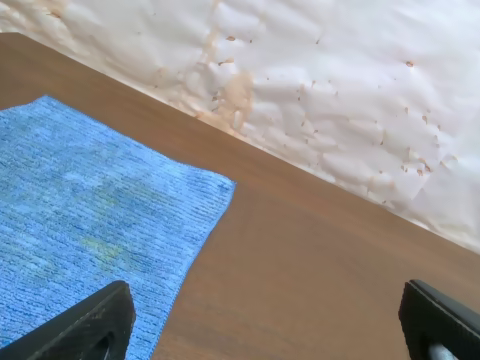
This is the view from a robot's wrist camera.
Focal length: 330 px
How far in the gripper's pointing direction does the blue cloth located at [57, 220] lie beyond the fingertips?
Answer:
approximately 16.6 centimetres
Work out how far left or right the blue cloth located at [57, 220] is from the claw.
Answer:
19.8 centimetres to the left
